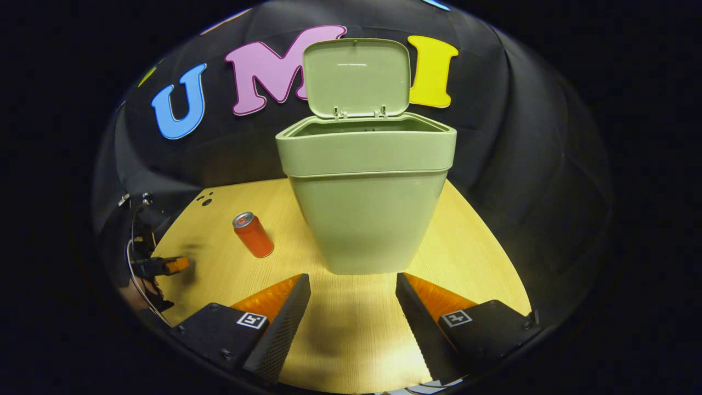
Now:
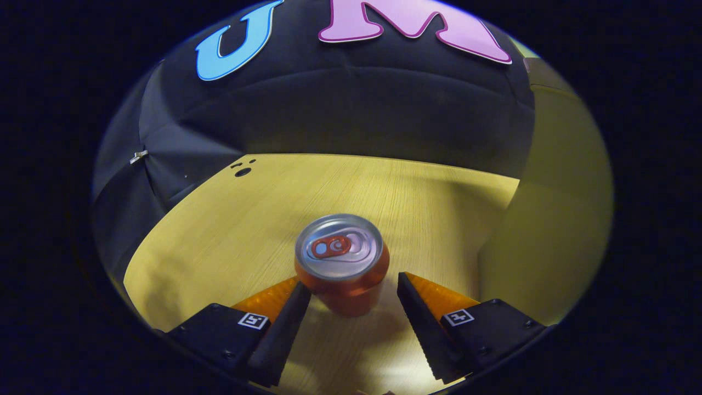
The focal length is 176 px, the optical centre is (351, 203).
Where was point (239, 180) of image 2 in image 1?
[205, 209]
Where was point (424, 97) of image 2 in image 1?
hidden
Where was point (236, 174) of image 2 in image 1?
[202, 205]
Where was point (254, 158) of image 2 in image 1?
[211, 191]
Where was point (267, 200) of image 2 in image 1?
[225, 216]
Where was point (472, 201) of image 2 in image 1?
hidden
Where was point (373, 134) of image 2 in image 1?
[277, 166]
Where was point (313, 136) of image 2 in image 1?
[244, 172]
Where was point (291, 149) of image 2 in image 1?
[233, 182]
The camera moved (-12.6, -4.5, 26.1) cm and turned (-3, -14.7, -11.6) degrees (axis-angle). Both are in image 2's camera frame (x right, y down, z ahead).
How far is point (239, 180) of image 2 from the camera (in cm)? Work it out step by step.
Match in image 1: (205, 209)
Lens distortion: too large to triangulate
Depth by eye ~ 40.9 cm
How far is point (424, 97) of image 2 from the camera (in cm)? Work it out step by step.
Match in image 1: hidden, so can't triangulate
Depth by eye ~ 25.2 cm
